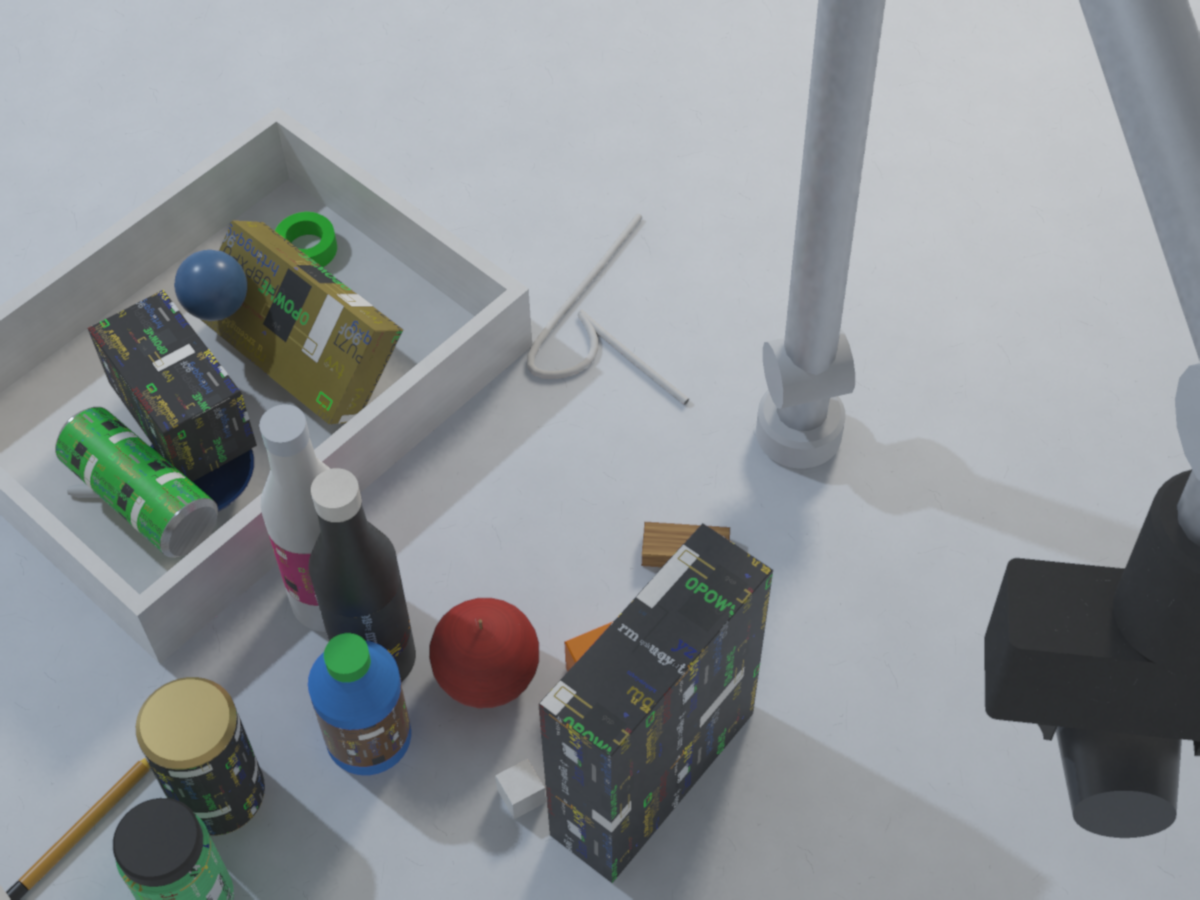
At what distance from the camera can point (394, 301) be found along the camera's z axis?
59.78 inches

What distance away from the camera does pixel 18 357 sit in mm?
1461

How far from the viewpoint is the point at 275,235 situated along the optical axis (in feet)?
4.822

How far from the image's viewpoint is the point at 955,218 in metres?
1.568

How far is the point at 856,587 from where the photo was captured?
1.363 metres

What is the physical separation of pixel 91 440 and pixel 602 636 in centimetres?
47.0

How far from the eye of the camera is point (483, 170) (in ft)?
5.265

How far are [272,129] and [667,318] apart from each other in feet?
1.237

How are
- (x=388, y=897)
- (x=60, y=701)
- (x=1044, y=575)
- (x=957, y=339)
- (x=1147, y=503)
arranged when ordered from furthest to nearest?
(x=957, y=339)
(x=1147, y=503)
(x=60, y=701)
(x=388, y=897)
(x=1044, y=575)

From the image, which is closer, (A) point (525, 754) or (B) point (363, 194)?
(A) point (525, 754)

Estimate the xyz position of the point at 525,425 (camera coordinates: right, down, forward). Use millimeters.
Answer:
(-60, -20, 1449)

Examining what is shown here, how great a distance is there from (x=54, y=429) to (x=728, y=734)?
1.968 feet

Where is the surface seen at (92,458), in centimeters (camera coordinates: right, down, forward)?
(-38.0, 0.6, 134.4)

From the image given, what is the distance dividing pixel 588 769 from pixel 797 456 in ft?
1.290

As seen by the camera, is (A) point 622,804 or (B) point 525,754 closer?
(A) point 622,804

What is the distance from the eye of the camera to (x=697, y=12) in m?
1.716

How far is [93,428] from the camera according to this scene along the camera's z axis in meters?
1.354
